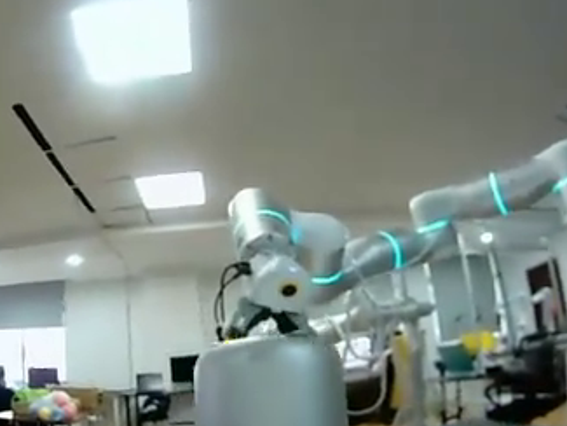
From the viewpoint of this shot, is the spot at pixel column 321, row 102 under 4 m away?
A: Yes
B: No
A
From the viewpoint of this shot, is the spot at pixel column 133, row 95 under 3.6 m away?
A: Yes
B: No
A
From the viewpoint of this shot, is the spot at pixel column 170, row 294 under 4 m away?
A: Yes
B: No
B
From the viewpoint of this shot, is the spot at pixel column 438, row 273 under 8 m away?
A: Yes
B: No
A
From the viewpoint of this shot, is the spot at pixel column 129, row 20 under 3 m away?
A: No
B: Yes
B
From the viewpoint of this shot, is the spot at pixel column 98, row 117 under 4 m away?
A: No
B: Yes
B
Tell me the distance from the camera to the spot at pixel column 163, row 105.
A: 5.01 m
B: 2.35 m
B
